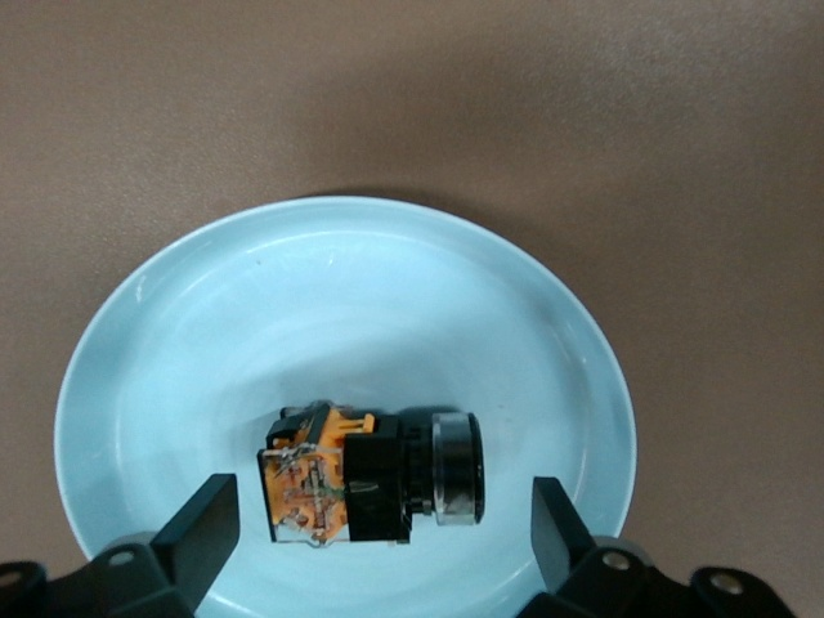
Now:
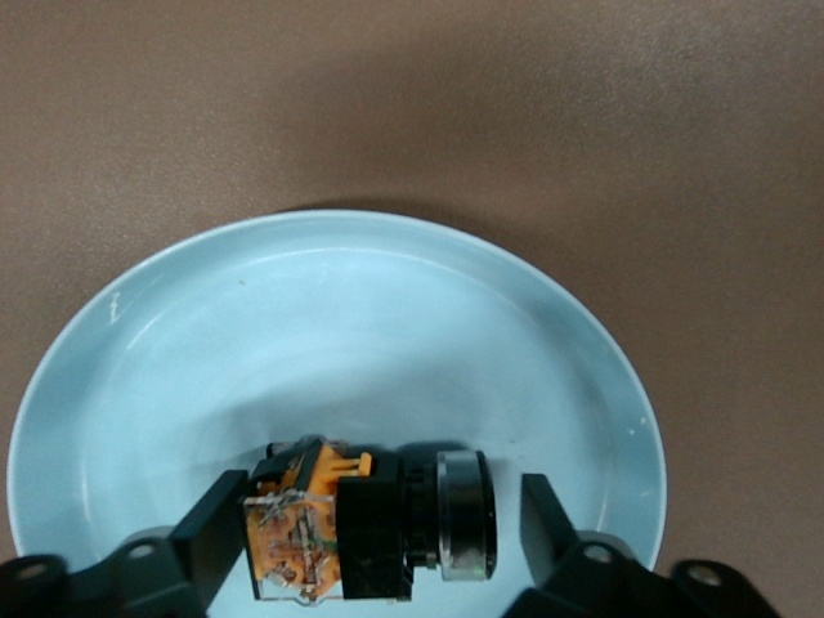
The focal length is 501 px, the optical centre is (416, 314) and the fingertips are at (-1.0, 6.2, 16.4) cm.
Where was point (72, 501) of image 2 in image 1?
[110, 467]
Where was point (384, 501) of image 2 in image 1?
[385, 455]
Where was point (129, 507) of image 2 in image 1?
[158, 471]
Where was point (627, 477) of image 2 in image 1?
[602, 440]
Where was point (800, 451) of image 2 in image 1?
[760, 416]
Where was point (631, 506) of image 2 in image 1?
[605, 464]
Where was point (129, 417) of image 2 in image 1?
[158, 387]
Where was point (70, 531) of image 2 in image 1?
[108, 494]
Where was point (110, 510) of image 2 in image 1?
[142, 474]
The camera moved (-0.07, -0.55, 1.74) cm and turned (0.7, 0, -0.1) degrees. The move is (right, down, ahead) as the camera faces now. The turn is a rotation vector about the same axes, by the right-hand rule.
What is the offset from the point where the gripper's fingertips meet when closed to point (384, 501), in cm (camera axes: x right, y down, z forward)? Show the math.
In image 1: (385, 455)
Lens distortion: small
With the camera's turn undone = (385, 455) rotated by (-0.7, 0, 0.1) degrees = (385, 462)
Disparity in y = 462 - 501 = -39 px
Pixels from centre = 462 - 314 = 148 px
Depth = (focal length * move down - pixels from centre * move ahead) / disparity = (501 * (-0.55) - 148 * 1.74) / (-39) = (-275.55 - 257.52) / (-39) = -533.07 / (-39) = 13.7 cm
Right of the camera = (x - centre x) * depth / focal length = (384 - 416) * 13.7 / 501 = -0.9 cm
Down from the camera = (y - centre y) * depth / focal length = (501 - 314) * 13.7 / 501 = 5.1 cm
Offset = (right, down, depth) - fingertips = (-0.9, 5.1, 13.7) - (-1.0, 6.2, 16.4) = (0.1, -1.1, -2.7) cm
If I closed now, would that point be between the fingertips? maybe
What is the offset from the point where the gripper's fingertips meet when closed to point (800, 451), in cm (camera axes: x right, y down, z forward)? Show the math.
In image 1: (760, 416)
Lens distortion: small
With the camera's turn undone = (760, 416) rotated by (-0.7, 0, 0.1) degrees = (761, 423)
Disparity in x = 761 - 800 = -39 px
Pixels from centre = 761 - 416 = 345 px
Depth = (focal length * move right - pixels from centre * move ahead) / disparity = (501 * (-0.07) - 345 * 1.74) / (-39) = (-35.07 - 600.3) / (-39) = -635.37 / (-39) = 16.3 cm
Right of the camera ~ 12.7 cm
Down from the camera ~ 4.5 cm
Offset = (right, down, depth) - fingertips = (12.7, 4.5, 16.3) - (-1.0, 6.2, 16.4) = (13.7, -1.7, -0.1) cm
If I closed now, would that point be between the fingertips? no
